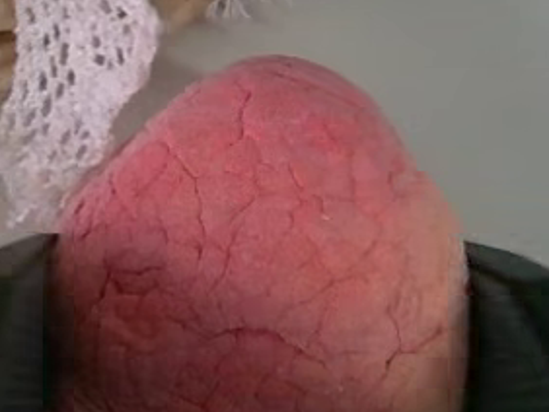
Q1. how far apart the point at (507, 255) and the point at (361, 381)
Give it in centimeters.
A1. ~3.0 centimetres.

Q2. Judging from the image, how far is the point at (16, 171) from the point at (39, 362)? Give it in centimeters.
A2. ~4.5 centimetres.

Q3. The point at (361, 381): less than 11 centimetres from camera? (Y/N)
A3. Y.

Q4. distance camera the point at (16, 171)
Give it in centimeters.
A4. ~11.7 centimetres.

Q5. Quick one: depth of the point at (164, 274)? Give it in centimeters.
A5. ~7.7 centimetres.

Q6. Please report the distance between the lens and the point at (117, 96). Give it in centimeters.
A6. ~9.8 centimetres.

